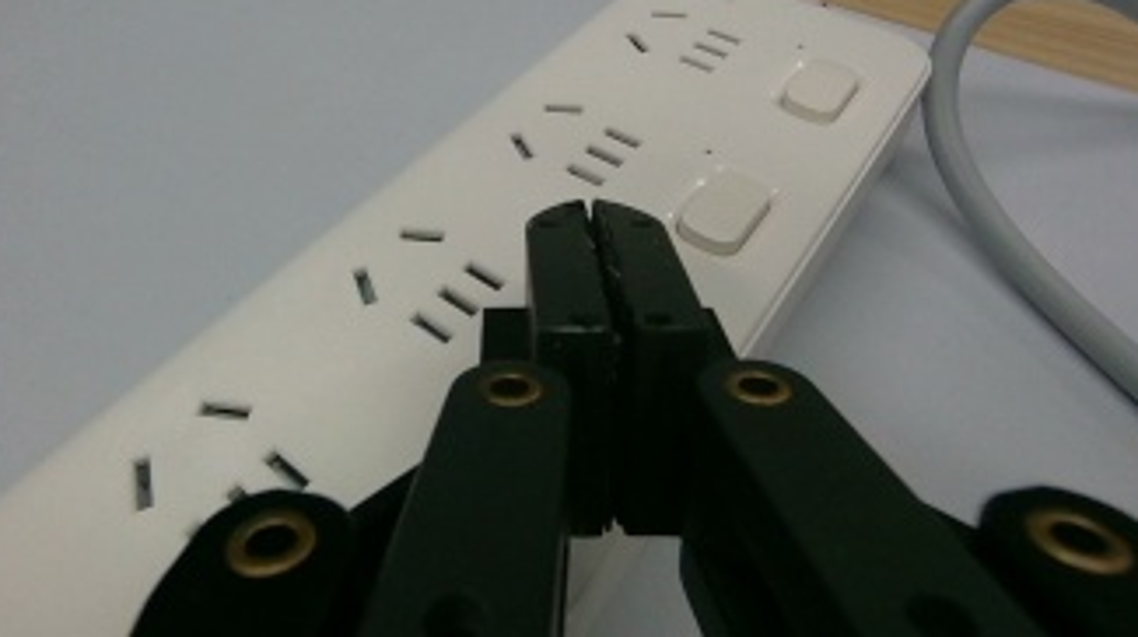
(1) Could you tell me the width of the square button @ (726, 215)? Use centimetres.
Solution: Probably around 1.2cm.
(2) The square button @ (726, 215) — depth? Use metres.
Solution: 0.129m from the camera.
